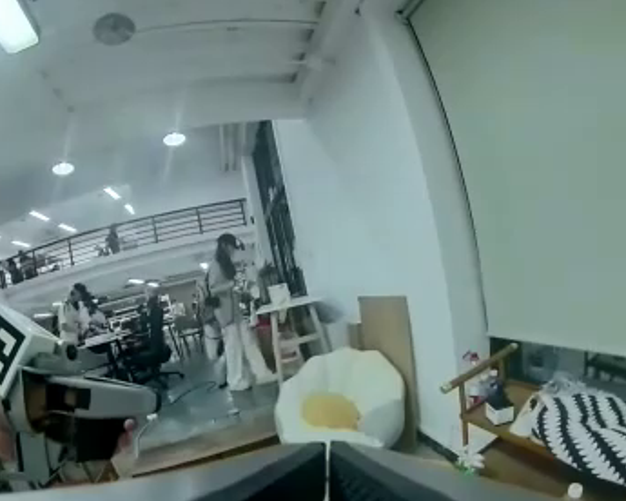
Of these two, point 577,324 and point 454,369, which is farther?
point 454,369

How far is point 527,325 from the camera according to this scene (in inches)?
38.22

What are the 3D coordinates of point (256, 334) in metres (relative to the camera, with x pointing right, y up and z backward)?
(-0.538, -0.776, -2.468)

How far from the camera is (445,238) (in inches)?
47.64

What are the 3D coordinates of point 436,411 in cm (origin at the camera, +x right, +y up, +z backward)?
(71.3, -89.9, -129.8)

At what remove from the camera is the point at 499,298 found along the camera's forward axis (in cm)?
111.3

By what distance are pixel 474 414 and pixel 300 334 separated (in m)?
1.782

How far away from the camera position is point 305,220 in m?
3.101

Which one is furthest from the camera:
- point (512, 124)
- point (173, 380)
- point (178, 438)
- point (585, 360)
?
point (173, 380)

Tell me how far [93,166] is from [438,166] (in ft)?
21.128

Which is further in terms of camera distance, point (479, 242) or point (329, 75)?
point (329, 75)

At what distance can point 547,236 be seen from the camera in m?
0.878

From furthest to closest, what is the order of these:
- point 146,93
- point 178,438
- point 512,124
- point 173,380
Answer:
point 173,380 > point 146,93 > point 178,438 > point 512,124

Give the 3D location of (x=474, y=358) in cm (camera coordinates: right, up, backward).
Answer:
(78.4, -49.4, -112.2)

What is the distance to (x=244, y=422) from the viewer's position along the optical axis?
1.853 m

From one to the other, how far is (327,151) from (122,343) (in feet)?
11.189

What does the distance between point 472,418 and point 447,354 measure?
0.533 metres

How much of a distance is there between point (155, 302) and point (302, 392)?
2.510 meters

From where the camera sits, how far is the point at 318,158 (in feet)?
8.019

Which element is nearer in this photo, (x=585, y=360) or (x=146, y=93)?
(x=585, y=360)

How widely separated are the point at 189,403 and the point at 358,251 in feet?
7.114

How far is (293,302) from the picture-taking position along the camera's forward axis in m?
2.312

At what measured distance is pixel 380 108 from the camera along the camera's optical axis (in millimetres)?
1468
